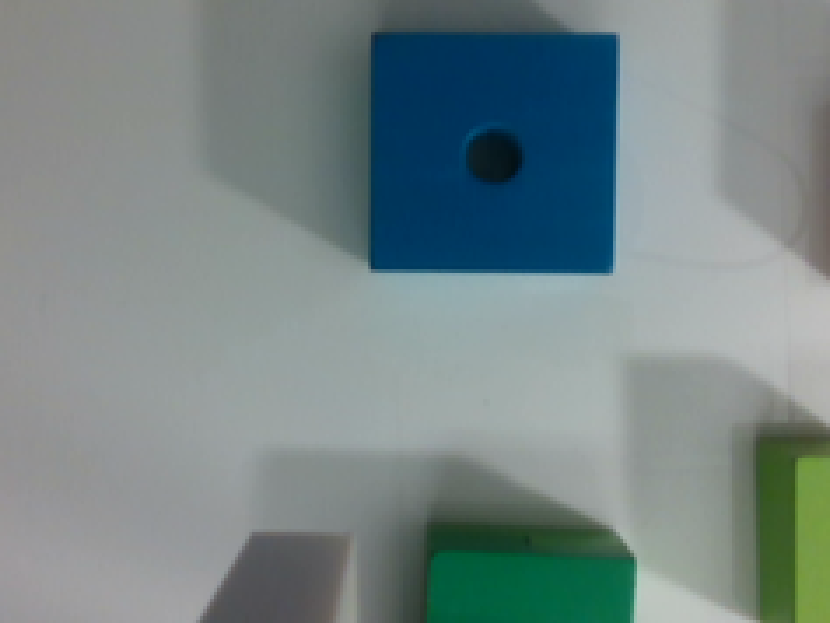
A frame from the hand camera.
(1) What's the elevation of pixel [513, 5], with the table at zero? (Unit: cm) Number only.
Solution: 0.0
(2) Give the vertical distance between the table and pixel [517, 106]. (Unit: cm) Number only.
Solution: 2.9
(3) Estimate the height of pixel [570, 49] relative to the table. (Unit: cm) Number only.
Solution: 3.0
